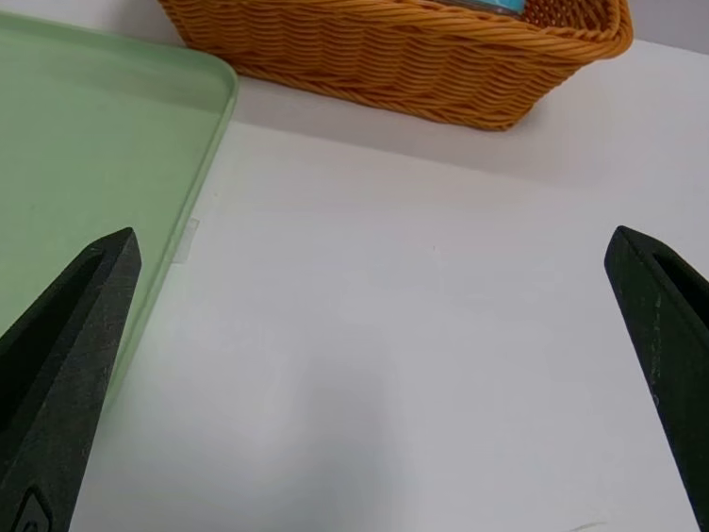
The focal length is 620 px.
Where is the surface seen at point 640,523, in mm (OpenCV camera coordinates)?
(116, 105, 254)

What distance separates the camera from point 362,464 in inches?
9.76

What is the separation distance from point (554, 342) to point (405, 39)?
180 millimetres

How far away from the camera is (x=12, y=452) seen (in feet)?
0.234

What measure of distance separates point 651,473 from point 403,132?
0.234 meters

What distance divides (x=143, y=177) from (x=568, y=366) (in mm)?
238

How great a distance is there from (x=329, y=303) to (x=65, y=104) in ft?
0.664

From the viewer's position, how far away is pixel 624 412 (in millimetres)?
288

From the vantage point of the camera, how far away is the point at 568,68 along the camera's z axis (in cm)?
33.8

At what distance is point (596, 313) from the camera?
1.062ft

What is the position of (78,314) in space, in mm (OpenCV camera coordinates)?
(-45, 8, 97)

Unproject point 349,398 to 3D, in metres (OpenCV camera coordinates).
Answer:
(-0.003, 0.058, 0.267)

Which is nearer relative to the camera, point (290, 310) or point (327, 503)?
point (327, 503)

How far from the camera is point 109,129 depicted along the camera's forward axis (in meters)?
0.346

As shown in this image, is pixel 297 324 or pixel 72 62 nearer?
pixel 297 324

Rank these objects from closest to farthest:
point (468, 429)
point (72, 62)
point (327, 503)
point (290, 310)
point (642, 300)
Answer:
1. point (642, 300)
2. point (327, 503)
3. point (468, 429)
4. point (290, 310)
5. point (72, 62)

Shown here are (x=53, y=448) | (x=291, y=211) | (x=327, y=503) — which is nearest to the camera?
(x=53, y=448)

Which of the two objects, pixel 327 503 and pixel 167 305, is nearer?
pixel 327 503

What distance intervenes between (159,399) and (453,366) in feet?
0.434

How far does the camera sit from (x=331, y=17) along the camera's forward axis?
33.1 centimetres

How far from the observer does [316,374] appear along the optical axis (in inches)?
10.65

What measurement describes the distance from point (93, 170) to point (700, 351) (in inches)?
11.99

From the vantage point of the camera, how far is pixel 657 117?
0.452 metres
